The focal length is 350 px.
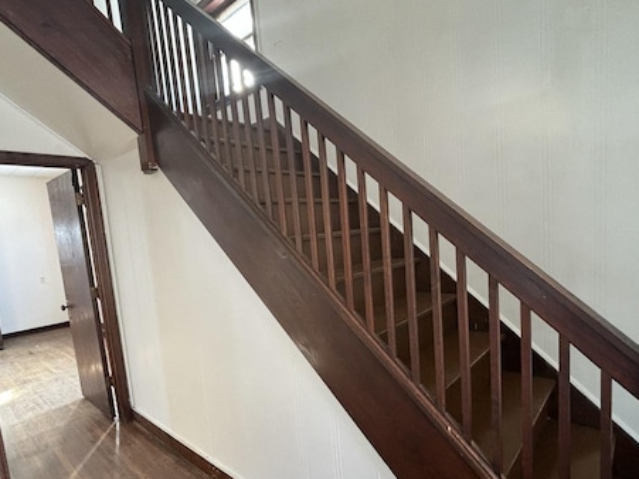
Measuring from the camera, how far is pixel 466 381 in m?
1.02

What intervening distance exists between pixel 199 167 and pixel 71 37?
86 centimetres

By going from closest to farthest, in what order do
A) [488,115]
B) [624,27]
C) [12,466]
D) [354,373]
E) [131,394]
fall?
[354,373]
[624,27]
[488,115]
[12,466]
[131,394]

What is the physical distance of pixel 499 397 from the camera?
958 millimetres

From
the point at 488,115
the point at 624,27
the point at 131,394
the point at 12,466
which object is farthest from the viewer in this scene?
the point at 131,394

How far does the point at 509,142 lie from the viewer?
1814 millimetres

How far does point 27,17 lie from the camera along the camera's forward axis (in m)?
1.73

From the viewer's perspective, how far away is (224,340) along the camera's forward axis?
1.91 m

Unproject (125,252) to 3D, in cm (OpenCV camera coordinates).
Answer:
(-144, 12, 271)

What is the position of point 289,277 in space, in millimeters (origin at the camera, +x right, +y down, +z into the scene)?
(-119, 165, 1462)

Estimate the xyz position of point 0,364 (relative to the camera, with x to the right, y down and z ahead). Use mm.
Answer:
(-4181, 1683, 4706)

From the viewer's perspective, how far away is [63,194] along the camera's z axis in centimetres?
307

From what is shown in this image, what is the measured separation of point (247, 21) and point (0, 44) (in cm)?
206

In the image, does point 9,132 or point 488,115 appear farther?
point 9,132

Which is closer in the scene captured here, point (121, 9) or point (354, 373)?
point (354, 373)

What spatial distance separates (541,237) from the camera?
1740 mm

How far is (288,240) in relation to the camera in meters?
1.49

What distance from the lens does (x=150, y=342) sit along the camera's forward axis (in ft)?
8.44

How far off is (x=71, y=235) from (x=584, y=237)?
3597mm

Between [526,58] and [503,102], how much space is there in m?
0.20

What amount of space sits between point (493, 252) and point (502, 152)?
1.13 metres

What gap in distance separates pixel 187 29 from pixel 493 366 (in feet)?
6.71

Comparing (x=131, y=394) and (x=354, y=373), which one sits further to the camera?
(x=131, y=394)
